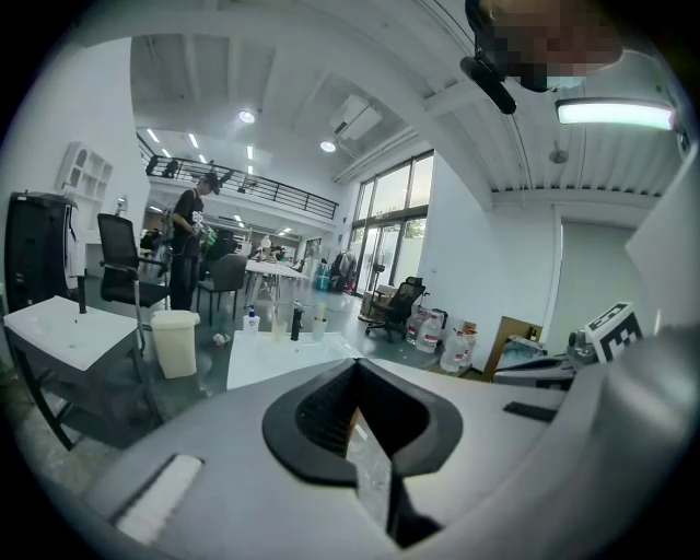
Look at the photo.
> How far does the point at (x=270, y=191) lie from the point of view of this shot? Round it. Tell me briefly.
Close to 5.5 meters.
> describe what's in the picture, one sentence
A wide fisheye shot of a large white room with a railed upper level, tall windows, office chairs, white basins and tables, and a person in dark clothes standing on the left.
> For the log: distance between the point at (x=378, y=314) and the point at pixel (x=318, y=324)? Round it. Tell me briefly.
Estimated: 2.7 meters.
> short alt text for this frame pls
Fisheye view of a bright, high-ceilinged workspace
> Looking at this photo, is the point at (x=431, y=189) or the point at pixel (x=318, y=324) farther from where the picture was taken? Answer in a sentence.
The point at (x=431, y=189) sits farther back.
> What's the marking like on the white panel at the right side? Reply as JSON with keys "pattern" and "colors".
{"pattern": "blocky square marker", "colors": ["black", "white"]}
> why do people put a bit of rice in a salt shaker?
The rice absorbs moisture, which helps keep the salt from clumping.
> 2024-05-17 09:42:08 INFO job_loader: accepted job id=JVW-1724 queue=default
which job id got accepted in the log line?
JVW-1724
